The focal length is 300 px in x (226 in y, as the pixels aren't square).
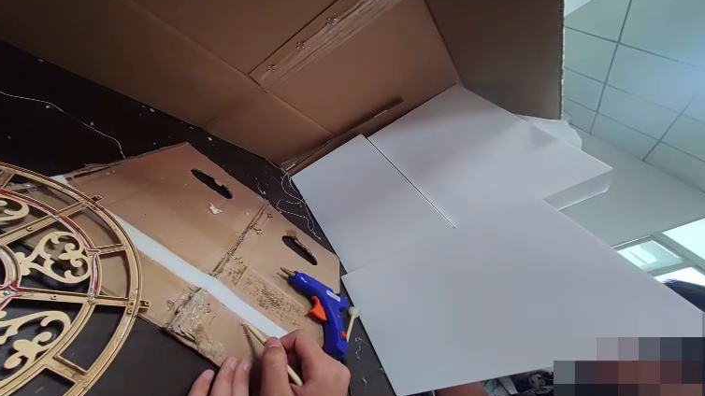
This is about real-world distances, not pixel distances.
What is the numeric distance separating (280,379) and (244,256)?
178mm

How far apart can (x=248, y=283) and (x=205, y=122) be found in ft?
1.423

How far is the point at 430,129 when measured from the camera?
2.163 feet

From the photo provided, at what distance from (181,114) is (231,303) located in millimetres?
468

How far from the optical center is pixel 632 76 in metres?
2.513

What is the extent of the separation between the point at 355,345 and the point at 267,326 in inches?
7.22

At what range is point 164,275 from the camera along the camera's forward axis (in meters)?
0.258

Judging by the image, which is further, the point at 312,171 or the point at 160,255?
the point at 312,171

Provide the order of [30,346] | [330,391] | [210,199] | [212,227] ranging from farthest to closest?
[210,199]
[212,227]
[330,391]
[30,346]

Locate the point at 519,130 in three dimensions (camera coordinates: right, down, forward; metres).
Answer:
(0.265, -0.150, 0.567)

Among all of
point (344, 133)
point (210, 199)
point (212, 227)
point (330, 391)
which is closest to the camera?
point (330, 391)

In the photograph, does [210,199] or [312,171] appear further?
[312,171]

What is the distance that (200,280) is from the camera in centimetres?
28.9

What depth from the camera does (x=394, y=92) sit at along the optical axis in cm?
64.2

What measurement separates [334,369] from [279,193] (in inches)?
17.08

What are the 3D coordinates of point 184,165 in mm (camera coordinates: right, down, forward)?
(-255, -66, 410)

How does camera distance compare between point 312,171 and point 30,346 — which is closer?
point 30,346

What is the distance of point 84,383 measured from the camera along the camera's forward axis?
161 millimetres

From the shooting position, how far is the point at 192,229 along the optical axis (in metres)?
0.331

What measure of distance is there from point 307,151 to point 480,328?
0.539m

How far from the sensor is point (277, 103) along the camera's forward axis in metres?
0.540

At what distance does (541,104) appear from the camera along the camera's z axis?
593 millimetres

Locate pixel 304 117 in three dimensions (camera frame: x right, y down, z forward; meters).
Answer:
(-0.101, -0.222, 0.608)
